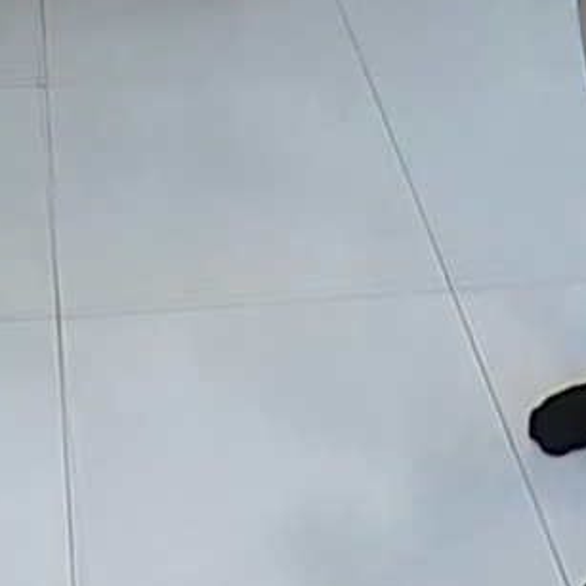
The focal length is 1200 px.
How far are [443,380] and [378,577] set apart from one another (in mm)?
394

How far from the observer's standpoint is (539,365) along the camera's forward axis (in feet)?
6.015

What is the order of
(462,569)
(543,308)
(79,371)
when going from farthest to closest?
(543,308) > (79,371) > (462,569)

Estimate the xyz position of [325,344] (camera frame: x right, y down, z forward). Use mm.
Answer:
(50, 80, 1847)

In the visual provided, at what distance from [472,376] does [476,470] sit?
162mm

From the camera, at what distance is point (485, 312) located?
189.7 cm

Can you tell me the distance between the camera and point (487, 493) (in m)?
1.693

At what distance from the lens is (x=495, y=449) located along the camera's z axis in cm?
178.2

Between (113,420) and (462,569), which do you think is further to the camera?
(113,420)

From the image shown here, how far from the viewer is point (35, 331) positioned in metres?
1.692

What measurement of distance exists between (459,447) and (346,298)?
0.291 metres

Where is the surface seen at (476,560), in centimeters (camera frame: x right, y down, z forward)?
(23.8, 34.7, 155.5)

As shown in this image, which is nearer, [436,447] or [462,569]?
[462,569]

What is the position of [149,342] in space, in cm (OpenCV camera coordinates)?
(-21.0, 7.3, 175.7)

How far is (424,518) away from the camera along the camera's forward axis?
1.662 meters

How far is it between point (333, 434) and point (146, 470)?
291 millimetres

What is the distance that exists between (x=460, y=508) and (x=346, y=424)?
235mm

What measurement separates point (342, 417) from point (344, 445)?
4.4 centimetres

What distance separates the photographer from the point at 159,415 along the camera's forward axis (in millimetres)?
1737

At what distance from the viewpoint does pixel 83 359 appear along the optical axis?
5.623 ft

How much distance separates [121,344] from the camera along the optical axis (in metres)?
1.729

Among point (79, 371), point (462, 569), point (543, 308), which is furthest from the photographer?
point (543, 308)

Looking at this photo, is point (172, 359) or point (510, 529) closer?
point (510, 529)
